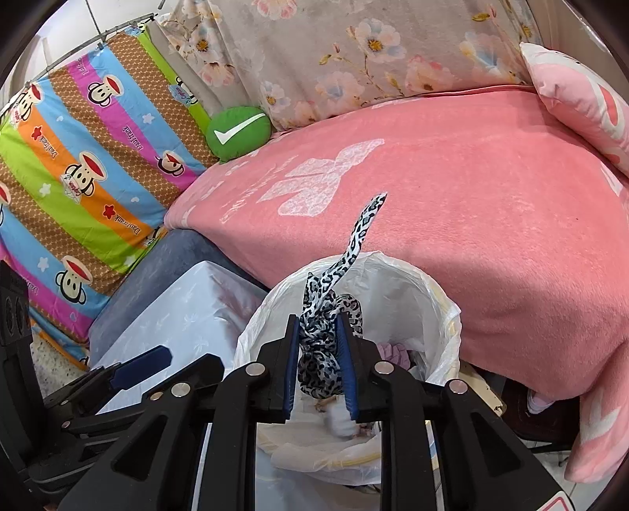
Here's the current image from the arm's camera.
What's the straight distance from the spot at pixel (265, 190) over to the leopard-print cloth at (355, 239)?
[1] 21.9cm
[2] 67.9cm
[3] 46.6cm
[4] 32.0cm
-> [3]
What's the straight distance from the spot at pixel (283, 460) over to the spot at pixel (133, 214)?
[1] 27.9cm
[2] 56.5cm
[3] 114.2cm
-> [3]
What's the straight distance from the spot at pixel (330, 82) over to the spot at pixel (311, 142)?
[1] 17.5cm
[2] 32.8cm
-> [2]
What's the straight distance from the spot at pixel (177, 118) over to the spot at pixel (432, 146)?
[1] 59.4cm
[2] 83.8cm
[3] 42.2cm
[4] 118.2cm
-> [4]
